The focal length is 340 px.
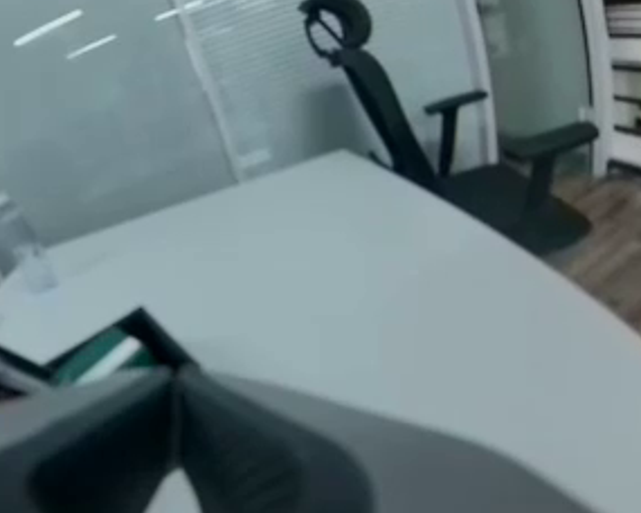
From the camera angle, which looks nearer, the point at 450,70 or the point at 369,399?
the point at 369,399

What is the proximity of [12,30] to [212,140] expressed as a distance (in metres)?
0.819

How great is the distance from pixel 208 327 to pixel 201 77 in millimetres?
887

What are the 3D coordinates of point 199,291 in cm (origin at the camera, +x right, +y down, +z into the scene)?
(-17.9, 5.7, 49.6)

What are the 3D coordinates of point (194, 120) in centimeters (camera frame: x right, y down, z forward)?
(-39.4, -45.4, 101.1)

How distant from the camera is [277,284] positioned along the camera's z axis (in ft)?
1.566

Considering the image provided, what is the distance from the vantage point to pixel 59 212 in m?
0.967

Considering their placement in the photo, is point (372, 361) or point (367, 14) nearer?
point (372, 361)

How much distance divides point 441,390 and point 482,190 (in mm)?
1021

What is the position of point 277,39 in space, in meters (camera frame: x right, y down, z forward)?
(-0.095, -0.710, 1.000)

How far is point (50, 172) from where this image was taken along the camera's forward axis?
892 mm

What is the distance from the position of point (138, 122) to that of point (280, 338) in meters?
0.939

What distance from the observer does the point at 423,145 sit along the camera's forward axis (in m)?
1.366

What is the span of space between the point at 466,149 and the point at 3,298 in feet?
5.615

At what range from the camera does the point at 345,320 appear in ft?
1.315

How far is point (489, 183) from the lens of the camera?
1.201 metres

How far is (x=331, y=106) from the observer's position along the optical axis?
1.168 metres

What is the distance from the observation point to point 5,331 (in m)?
0.448

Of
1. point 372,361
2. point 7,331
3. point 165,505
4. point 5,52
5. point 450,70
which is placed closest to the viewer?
point 165,505

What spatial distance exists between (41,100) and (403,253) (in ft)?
3.814

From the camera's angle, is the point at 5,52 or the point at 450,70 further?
the point at 450,70

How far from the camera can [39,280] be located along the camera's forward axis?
0.538m

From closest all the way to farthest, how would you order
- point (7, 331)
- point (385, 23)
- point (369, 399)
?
point (369, 399) < point (7, 331) < point (385, 23)
